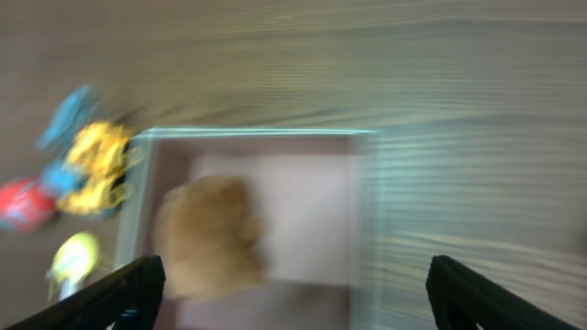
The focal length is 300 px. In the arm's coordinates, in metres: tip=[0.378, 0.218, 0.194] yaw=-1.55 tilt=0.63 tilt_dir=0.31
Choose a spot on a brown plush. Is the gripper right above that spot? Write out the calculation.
Brown plush: at (206, 228)
Going straight down, the gripper lands at: (333, 234)
Offset right in the picture ≈ -0.111 m
Offset up in the picture ≈ 0.005 m
Picture right, in the arm's axes = (cos(yaw), sin(yaw)) = (cos(-1.55), sin(-1.55)) = (0.021, -1.000)
Picture up, in the arm's axes = (-sin(yaw), cos(yaw)) = (1.000, 0.021)
Move = offset right × picture right + offset up × picture up = -0.111 × (0.021, -1.000) + 0.005 × (1.000, 0.021) = (0.003, 0.111) m
Goal = tip + move = (0.378, 0.218) + (0.003, 0.111) = (0.381, 0.329) m
Length of the move = √(0.003² + 0.111²) = 0.111 m
Lined up (within 0.02 m)? 0.111 ≥ 0.02, so no
